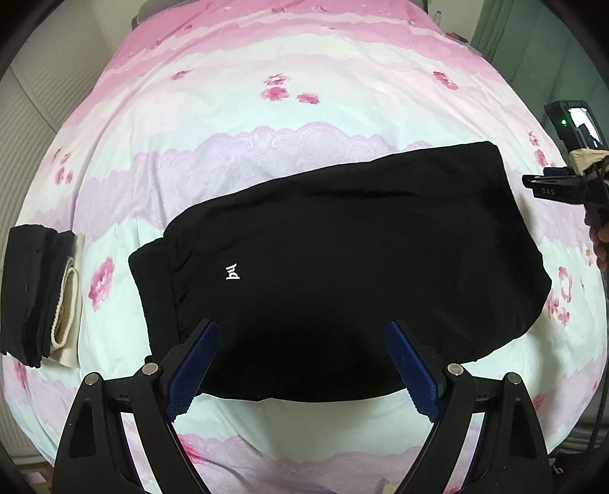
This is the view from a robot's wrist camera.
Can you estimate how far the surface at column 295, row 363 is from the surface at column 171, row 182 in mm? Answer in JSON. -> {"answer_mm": 266}
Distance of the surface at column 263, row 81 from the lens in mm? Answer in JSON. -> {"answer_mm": 304}
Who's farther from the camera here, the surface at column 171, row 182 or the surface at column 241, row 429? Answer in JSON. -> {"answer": "surface at column 171, row 182"}
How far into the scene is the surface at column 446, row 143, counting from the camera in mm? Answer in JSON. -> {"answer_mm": 269}
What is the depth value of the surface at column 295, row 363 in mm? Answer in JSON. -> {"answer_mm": 192}
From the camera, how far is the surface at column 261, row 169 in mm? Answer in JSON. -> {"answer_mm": 258}
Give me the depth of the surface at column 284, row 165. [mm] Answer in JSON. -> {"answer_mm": 258}
